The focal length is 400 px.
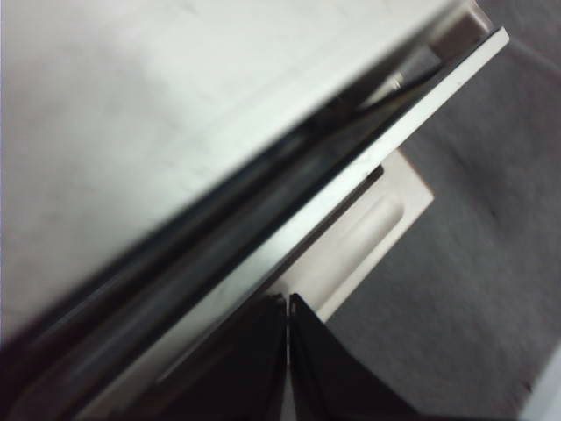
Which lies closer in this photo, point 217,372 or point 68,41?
point 217,372

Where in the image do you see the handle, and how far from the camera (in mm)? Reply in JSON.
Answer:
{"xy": [368, 228], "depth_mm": 135}

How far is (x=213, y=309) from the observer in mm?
93

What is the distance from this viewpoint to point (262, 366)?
81mm

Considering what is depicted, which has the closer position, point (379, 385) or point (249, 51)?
point (379, 385)

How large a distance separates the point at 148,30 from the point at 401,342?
11.86 inches

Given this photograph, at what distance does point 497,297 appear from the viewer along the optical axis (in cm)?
37.0

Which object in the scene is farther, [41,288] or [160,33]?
[160,33]

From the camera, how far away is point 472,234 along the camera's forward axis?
1.251ft

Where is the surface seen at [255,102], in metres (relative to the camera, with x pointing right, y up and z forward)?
(-0.010, 0.033, 0.121)

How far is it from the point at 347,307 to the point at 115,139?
0.260 m

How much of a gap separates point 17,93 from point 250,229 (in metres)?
0.071

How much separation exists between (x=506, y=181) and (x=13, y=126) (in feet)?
1.402

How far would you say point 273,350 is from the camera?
8.8 centimetres

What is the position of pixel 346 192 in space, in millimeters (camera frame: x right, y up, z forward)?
(16, 5, 104)

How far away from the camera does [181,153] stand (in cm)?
11.1

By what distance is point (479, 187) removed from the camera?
40.0cm

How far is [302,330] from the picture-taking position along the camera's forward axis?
95 mm
